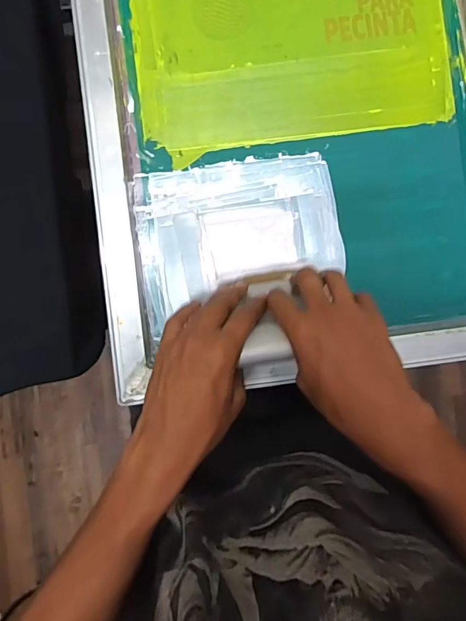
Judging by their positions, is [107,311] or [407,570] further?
[107,311]

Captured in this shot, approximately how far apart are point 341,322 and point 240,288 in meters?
0.115

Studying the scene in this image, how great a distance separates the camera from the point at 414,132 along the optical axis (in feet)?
1.513

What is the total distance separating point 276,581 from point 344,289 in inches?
7.70

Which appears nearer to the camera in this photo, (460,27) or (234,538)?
(234,538)

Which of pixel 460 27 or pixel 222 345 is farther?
pixel 460 27

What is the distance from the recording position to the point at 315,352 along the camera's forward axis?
329 millimetres

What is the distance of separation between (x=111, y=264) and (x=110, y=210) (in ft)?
0.188

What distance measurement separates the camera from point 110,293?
461 millimetres

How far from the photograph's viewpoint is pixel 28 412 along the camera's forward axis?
4.556ft

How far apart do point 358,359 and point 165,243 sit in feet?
0.830

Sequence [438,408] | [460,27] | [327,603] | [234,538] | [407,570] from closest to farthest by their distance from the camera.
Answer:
[327,603] < [407,570] < [234,538] < [460,27] < [438,408]

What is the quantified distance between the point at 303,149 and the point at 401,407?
0.286 m

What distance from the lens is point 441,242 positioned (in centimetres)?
49.1

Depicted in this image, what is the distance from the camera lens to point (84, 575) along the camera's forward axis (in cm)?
34.1

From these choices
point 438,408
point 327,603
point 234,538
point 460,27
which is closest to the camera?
point 327,603

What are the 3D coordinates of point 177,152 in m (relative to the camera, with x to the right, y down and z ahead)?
(-0.062, -0.180, 0.458)

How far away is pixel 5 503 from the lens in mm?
1417

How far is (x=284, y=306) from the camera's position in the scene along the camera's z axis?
0.353m

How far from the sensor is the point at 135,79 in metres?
0.445

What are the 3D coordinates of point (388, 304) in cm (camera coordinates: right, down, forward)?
(17.4, -1.4, 49.5)

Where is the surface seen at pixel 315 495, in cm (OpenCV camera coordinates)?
(5.3, 11.3, 31.2)

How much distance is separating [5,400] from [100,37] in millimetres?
1228
